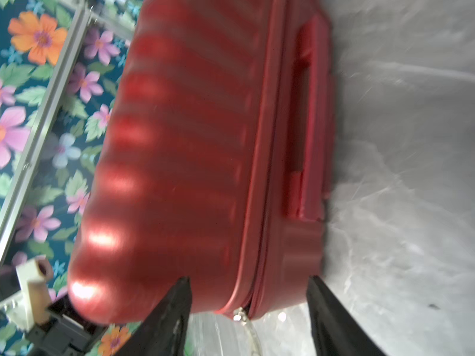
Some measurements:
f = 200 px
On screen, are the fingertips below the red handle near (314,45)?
yes
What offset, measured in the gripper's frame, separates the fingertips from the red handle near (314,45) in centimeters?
right by 8.2cm, up by 10.7cm and forward by 20.8cm
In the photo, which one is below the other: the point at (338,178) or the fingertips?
the fingertips
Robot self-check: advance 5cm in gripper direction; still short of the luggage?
yes
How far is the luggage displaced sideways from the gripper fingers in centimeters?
left by 3.0cm
